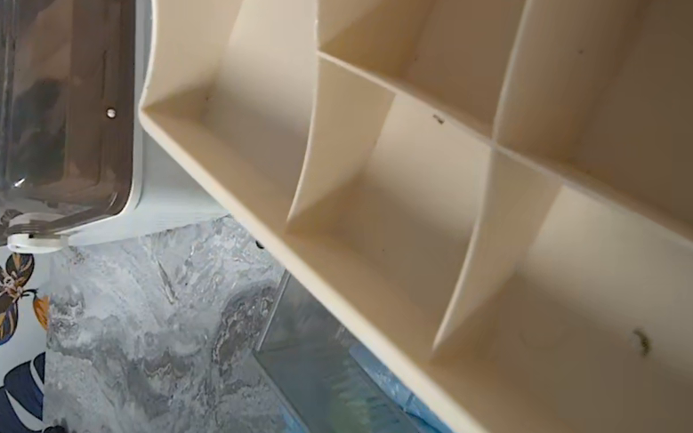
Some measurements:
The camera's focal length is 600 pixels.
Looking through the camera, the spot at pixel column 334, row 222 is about 181 mm away.
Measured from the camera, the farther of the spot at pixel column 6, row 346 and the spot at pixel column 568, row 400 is the spot at pixel column 6, row 346.
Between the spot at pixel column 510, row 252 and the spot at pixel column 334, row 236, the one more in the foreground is the spot at pixel column 510, row 252.
